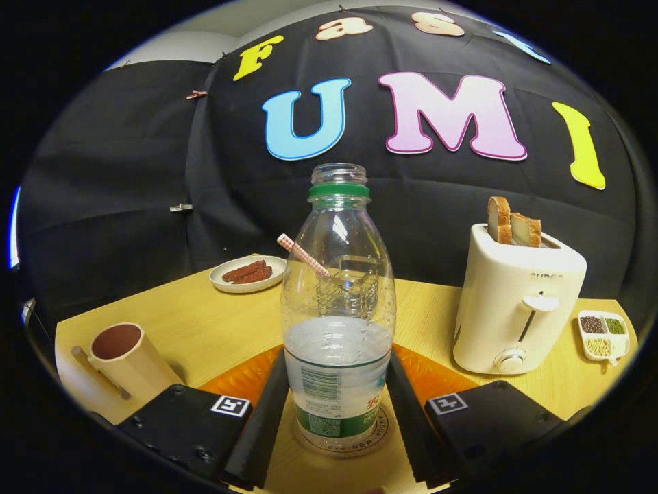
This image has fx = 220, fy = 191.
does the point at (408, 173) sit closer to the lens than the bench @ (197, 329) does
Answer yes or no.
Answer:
No
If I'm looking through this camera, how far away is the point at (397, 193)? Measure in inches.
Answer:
19.9 inches
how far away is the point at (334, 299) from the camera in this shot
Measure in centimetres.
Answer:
9.4 centimetres
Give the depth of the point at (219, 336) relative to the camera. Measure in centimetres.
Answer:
30.4 centimetres
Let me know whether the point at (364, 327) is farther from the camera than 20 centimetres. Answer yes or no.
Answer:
No
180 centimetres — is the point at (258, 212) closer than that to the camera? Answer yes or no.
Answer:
Yes
